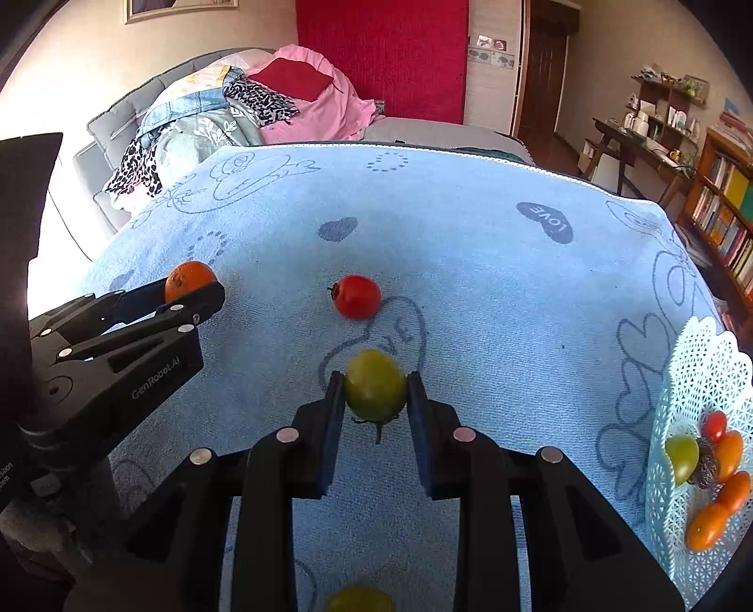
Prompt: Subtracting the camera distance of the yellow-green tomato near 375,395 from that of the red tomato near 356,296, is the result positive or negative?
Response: positive

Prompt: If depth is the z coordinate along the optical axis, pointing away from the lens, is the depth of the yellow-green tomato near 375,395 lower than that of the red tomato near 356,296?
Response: yes

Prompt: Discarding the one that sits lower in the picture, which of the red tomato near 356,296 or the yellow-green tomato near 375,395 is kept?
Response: the red tomato

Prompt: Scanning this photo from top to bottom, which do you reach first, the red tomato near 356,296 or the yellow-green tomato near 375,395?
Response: the red tomato

